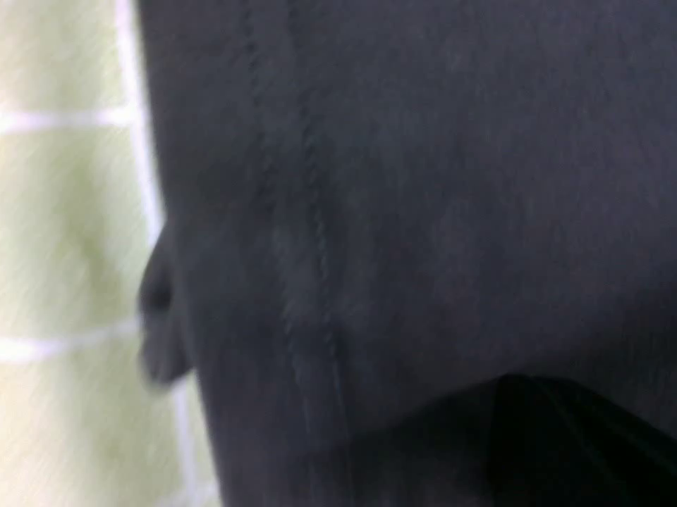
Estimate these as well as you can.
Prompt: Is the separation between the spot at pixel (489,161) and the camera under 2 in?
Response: Nope

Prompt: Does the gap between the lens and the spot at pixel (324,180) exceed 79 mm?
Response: Yep

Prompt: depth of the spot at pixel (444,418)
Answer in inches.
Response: Around 4.6 in

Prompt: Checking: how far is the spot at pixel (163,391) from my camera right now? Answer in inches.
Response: Around 4.7 in

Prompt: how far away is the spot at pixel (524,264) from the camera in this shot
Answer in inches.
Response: Around 4.3 in

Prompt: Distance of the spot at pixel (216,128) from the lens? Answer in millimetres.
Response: Around 108 mm

